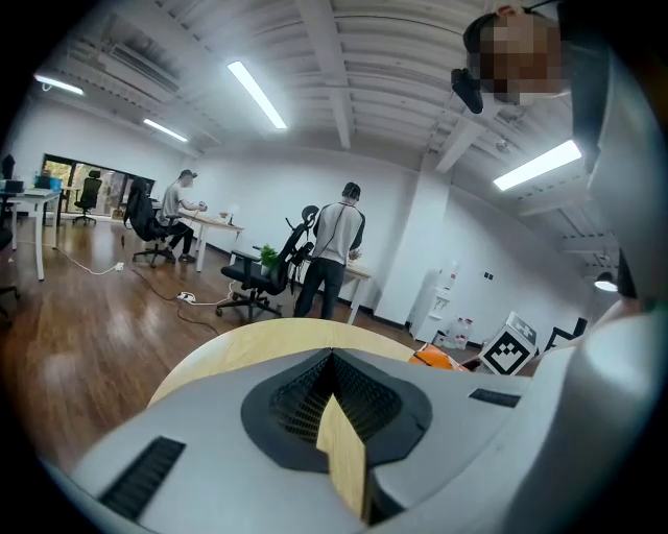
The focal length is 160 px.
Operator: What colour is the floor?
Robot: Brown.
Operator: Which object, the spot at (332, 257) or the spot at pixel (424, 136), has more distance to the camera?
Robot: The spot at pixel (424, 136).
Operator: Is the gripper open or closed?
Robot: It looks partly open.
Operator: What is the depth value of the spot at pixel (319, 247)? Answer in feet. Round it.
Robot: 5ft.
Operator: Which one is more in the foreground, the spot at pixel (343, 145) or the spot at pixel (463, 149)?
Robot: The spot at pixel (463, 149).
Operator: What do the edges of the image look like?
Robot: The corners are black and the view is curved, as with a fisheye lens.
